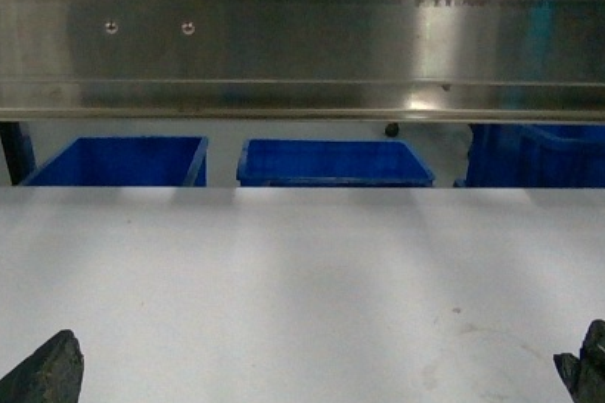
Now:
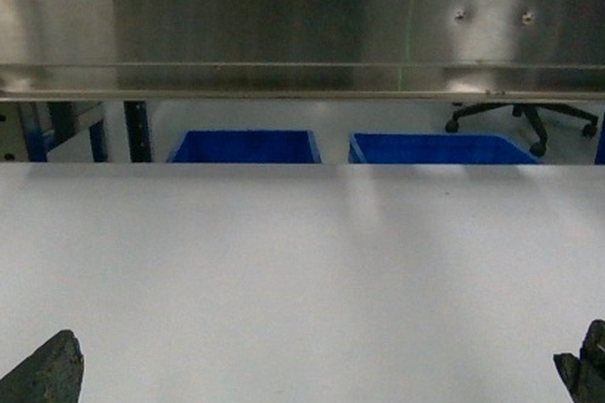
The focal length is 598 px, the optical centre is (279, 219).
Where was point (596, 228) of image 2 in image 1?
[269, 261]
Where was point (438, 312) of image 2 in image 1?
[2, 366]
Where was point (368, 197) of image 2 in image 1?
[44, 225]
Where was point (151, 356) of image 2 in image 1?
out of view
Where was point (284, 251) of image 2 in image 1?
out of view
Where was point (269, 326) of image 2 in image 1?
out of view
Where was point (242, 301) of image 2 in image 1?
out of view
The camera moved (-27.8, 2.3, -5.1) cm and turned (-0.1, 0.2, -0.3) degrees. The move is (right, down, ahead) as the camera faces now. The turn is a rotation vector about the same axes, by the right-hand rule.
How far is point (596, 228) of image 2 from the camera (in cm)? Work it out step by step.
Same point in image 1: (269, 261)
Lens distortion: small
Corrected for the turn = (269, 261) rotated by (0.1, -0.2, 0.3) degrees = (267, 260)
Parallax in x = 267 − 596 = -329 px
Pixels from centre = 267 − 279 = -12 px
Depth = (focal length × move right − pixels from centre × move ahead) ÷ parallax = (598 × (-27.8) − (-12) × (-5.1)) ÷ (-329) = (-16624.4 − 61.2) ÷ (-329) = -16685.6 ÷ (-329) = 50.7 cm
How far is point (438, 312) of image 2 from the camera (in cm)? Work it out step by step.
Same point in image 1: (2, 366)
Lens distortion: small
Corrected for the turn = (2, 366) rotated by (0.1, -0.2, 0.3) degrees = (-1, 364)
Parallax in x = -1 − 438 = -439 px
Pixels from centre = -1 − 279 = -280 px
Depth = (focal length × move right − pixels from centre × move ahead) ÷ parallax = (598 × (-27.8) − (-280) × (-5.1)) ÷ (-439) = (-16624.4 − 1428) ÷ (-439) = -18052.4 ÷ (-439) = 41.1 cm
